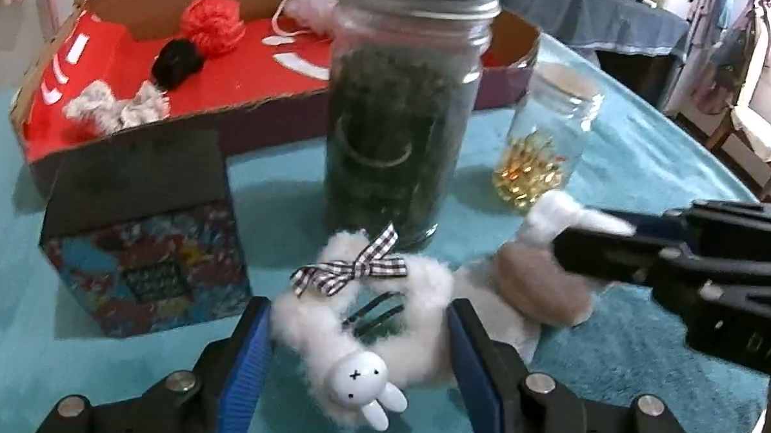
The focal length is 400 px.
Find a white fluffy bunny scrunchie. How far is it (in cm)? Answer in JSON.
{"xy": [357, 383], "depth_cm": 9.1}
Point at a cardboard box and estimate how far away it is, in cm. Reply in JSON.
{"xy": [138, 232], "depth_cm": 10.7}
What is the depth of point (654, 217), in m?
0.131
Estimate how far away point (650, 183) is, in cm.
24.5
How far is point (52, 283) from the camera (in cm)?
15.1
